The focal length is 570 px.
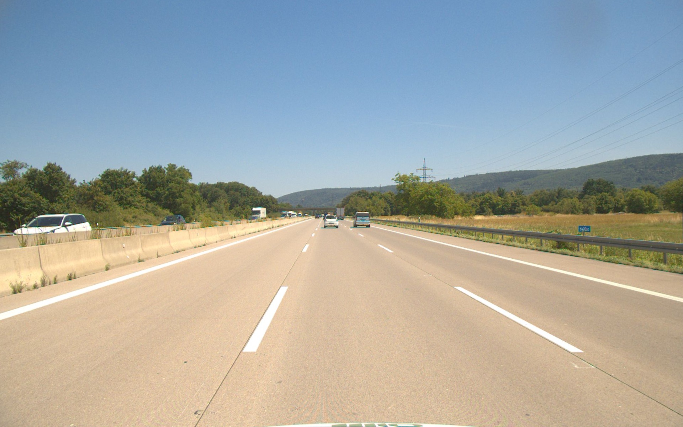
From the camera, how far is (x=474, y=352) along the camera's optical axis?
256 inches

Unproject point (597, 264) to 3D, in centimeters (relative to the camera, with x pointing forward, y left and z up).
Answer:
(1817, -792, -164)

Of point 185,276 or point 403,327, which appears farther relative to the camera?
point 185,276

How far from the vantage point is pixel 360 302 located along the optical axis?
10.1 m

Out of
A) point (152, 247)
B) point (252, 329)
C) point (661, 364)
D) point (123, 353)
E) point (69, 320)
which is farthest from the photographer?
point (152, 247)

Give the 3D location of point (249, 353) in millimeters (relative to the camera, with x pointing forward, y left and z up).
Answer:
(6368, 1077, -1518)

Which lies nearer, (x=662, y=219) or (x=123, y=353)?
(x=123, y=353)

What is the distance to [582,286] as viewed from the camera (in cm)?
1249

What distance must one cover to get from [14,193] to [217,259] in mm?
57592

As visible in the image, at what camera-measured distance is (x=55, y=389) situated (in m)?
5.13

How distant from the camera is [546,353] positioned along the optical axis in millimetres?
6392

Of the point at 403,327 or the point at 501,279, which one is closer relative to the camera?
the point at 403,327

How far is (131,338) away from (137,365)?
4.68 feet

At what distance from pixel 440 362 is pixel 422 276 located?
8.53m

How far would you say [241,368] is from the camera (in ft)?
19.1

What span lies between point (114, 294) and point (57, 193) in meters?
68.2

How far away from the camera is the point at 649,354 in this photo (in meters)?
6.42

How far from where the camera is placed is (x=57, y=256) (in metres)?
13.3

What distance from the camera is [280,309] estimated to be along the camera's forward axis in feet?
30.8

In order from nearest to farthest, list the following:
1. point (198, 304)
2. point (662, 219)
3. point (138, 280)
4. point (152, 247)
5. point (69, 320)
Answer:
point (69, 320)
point (198, 304)
point (138, 280)
point (152, 247)
point (662, 219)

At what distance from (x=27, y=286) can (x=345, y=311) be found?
266 inches

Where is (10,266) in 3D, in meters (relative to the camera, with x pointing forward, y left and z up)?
(11.28, 6.61, -1.06)

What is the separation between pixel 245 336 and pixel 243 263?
11.0 meters
